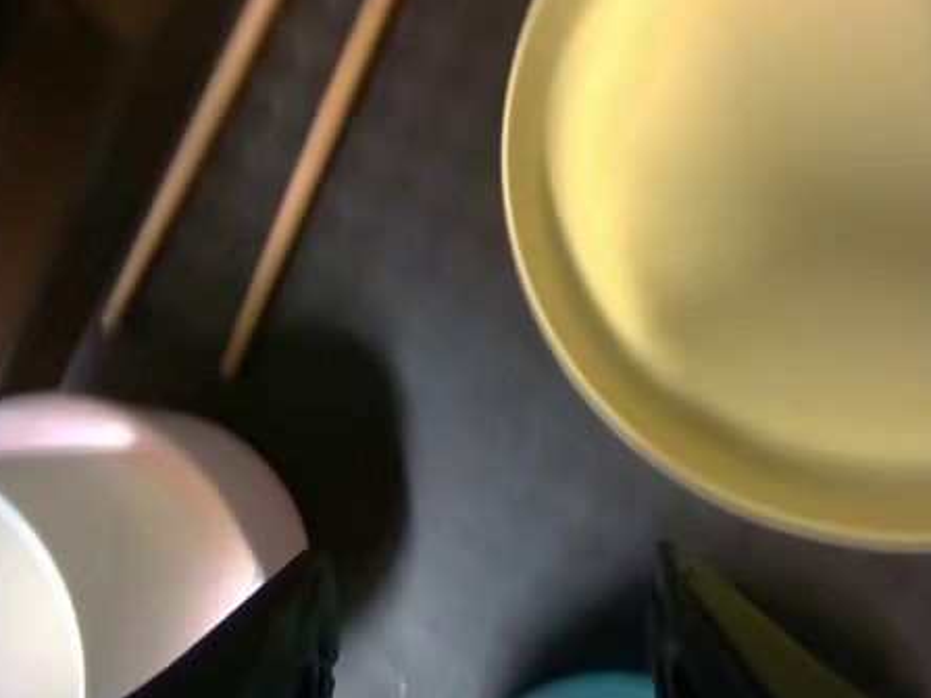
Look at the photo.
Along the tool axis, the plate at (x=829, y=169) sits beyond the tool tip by 10.3 centimetres.
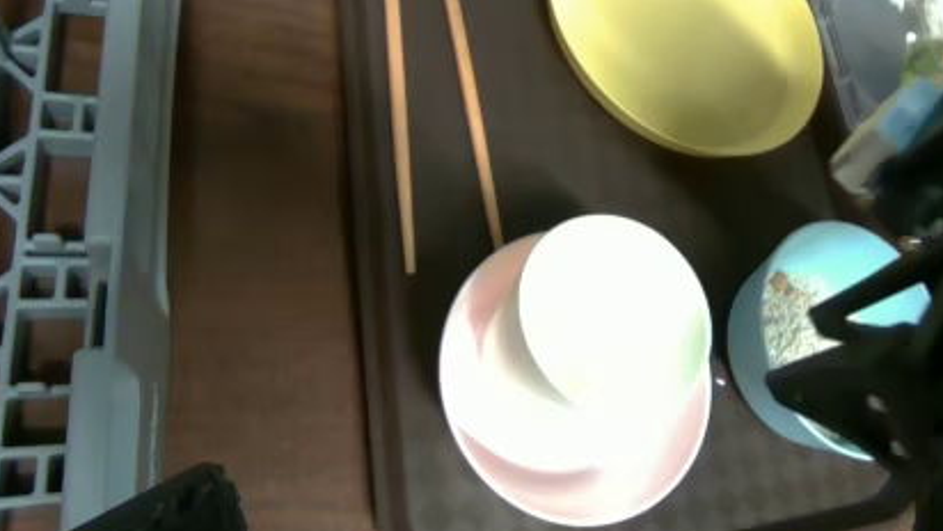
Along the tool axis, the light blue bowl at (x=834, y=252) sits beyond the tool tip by 27.9 centimetres.
